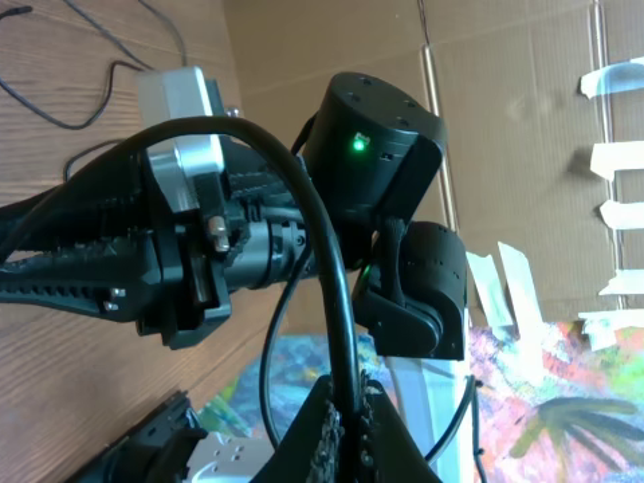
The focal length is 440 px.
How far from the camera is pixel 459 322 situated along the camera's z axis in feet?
0.824

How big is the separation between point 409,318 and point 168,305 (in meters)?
0.127

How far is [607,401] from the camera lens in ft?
2.858

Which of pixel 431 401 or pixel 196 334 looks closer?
pixel 196 334

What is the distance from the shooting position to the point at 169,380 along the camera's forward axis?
72.7 cm

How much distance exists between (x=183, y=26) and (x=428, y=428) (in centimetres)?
85.1

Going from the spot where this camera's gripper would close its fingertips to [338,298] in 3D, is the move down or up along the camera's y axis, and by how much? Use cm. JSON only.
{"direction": "up", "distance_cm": 2.3}

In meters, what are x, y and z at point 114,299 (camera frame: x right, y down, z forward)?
(-0.096, 0.027, 0.209)

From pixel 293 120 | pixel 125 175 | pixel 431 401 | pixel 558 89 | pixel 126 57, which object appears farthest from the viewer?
pixel 293 120

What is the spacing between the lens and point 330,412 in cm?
7.5

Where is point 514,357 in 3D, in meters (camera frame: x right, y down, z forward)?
(0.422, 0.254, 0.922)

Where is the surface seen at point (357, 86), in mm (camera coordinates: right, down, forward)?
(19, -82, 230)

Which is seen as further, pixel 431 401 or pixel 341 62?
pixel 341 62

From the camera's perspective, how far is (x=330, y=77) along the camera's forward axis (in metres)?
0.936

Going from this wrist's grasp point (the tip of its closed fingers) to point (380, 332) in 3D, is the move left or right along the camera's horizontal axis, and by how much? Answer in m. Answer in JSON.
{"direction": "right", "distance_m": 0.028}

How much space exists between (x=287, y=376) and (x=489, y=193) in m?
0.701

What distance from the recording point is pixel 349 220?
25.1cm

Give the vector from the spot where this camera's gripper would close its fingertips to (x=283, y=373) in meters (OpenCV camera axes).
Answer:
(-0.106, 0.321, 1.084)

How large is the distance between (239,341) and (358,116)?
0.779 metres

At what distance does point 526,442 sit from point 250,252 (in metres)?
0.999

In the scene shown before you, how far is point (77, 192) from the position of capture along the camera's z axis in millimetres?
193

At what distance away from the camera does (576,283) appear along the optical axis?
84.1 centimetres

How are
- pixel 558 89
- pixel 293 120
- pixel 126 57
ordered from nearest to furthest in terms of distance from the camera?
pixel 126 57 → pixel 558 89 → pixel 293 120

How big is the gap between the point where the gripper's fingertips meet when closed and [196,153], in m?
0.102

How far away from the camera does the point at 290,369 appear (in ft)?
3.829

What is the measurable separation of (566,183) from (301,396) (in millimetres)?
835

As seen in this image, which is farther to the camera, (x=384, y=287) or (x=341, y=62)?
(x=341, y=62)
